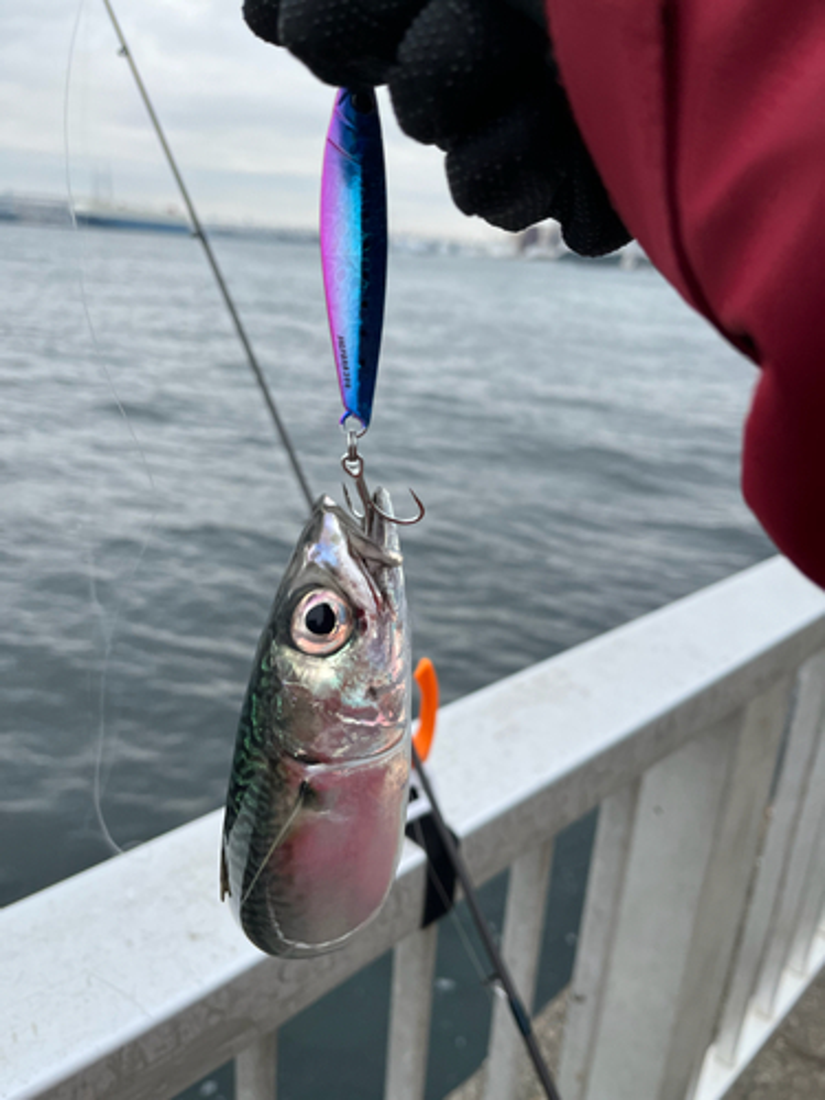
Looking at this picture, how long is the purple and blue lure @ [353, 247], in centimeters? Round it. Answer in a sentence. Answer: The physical length of the purple and blue lure @ [353, 247] comes to roughly 7 centimeters.
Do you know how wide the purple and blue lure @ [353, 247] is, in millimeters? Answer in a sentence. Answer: The real-world width of the purple and blue lure @ [353, 247] is close to 13 millimeters.
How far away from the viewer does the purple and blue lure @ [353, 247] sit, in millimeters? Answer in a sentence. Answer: From the lens, the purple and blue lure @ [353, 247] is about 280 millimeters away.
